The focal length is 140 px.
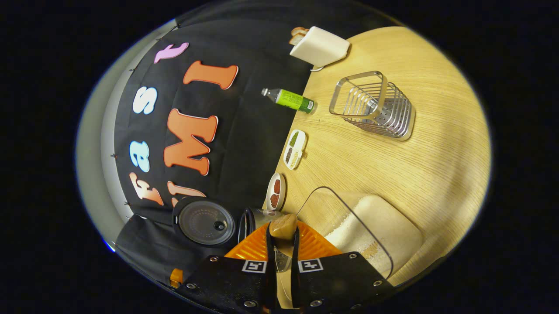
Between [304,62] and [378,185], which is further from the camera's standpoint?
[304,62]

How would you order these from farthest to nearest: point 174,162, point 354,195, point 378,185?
point 174,162, point 354,195, point 378,185

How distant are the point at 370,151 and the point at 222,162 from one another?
27.99 inches

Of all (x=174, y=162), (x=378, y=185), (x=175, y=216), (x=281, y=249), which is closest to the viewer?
(x=281, y=249)

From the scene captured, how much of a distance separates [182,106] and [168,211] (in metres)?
0.919

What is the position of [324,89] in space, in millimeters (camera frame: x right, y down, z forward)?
(159, -290, 431)

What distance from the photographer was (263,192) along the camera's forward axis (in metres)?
0.882

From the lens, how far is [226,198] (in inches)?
33.13

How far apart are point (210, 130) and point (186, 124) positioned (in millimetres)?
150

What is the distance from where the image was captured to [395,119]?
0.410 ft

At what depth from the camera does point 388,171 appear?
0.164 metres

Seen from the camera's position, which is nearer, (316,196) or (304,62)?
(316,196)

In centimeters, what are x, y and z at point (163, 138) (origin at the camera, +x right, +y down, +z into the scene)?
(-66.8, -13.4, 58.3)

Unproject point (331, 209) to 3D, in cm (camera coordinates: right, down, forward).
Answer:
(11.0, 12.3, 27.1)

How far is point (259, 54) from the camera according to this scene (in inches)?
20.86

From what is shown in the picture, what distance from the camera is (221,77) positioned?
21.44 inches

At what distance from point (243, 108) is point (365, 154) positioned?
61.2 cm

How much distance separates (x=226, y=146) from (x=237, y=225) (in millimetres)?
458

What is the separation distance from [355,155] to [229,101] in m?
0.630

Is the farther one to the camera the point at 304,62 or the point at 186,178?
the point at 186,178

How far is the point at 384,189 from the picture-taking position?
16.4 centimetres

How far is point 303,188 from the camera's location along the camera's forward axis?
43.7 cm

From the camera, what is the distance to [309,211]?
0.358m
